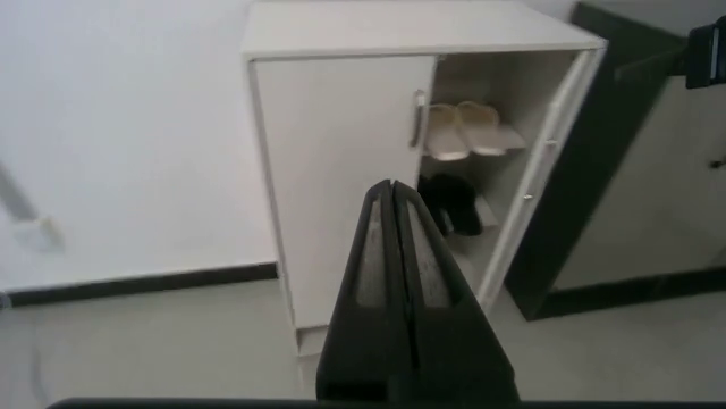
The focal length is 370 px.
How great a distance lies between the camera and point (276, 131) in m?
0.545

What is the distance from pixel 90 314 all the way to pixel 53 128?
0.603m

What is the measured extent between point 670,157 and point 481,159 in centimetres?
40.0

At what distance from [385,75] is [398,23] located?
127mm

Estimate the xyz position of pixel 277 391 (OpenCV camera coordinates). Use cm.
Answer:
(-22.3, 48.3, 96.6)

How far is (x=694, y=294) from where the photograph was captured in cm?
126.8

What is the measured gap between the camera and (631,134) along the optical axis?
714 mm

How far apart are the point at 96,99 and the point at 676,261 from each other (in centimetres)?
165.0

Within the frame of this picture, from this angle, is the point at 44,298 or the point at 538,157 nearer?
the point at 538,157

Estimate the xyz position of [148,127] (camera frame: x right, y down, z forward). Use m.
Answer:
(-0.484, -0.184, 0.825)

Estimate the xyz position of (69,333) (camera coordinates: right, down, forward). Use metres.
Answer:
(-0.853, 0.364, 1.059)

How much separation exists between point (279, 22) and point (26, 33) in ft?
1.648

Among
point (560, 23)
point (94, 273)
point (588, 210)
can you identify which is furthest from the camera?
point (94, 273)

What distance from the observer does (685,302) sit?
1250 millimetres

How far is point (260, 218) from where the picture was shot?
3.461ft

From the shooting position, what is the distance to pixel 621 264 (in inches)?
42.03

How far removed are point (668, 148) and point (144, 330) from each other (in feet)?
4.624

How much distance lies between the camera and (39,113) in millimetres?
765

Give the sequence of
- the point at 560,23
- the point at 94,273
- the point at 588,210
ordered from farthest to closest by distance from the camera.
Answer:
the point at 94,273 > the point at 588,210 > the point at 560,23

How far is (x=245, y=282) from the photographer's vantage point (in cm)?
120.2

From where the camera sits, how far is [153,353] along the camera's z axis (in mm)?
1029

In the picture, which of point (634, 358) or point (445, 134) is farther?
point (634, 358)

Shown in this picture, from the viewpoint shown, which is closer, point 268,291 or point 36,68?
point 36,68
